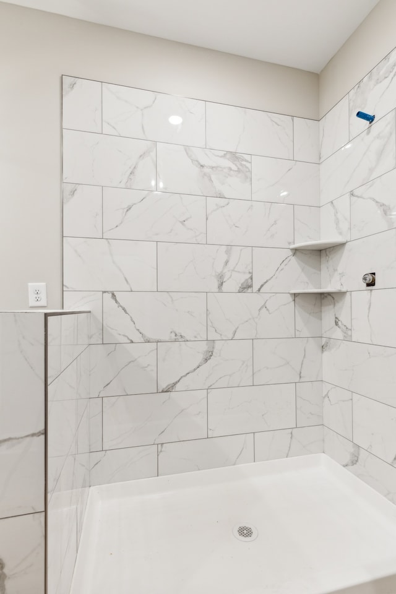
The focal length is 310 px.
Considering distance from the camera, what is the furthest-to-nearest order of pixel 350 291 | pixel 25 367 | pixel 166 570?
pixel 350 291 > pixel 166 570 > pixel 25 367

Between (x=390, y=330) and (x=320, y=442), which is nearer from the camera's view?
(x=390, y=330)

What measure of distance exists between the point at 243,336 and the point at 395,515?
962mm

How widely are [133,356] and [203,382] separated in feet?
1.23

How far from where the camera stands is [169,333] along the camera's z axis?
1521 millimetres

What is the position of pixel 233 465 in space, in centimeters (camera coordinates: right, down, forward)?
(18, 87, 159)

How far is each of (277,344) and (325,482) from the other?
729 mm

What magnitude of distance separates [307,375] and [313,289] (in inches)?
18.9

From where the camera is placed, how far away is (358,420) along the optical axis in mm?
1467

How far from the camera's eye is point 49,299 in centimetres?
137

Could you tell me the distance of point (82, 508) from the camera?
1219 mm

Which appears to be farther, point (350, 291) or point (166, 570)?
point (350, 291)

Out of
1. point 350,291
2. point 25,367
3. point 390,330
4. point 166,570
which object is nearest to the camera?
point 25,367

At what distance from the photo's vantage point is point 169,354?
4.99ft

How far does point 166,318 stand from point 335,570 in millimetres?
1139

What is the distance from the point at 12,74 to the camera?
1.34 metres

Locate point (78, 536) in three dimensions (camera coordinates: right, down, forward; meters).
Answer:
(-0.43, 0.87, 1.12)

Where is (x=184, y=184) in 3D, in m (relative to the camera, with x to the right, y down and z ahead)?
(-0.07, -0.57, 1.54)

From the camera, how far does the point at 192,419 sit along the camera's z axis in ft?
5.04

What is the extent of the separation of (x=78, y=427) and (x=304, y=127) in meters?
1.87

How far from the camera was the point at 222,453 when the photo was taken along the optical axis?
5.17ft

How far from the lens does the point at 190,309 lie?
5.08 ft

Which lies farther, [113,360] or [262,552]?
[113,360]
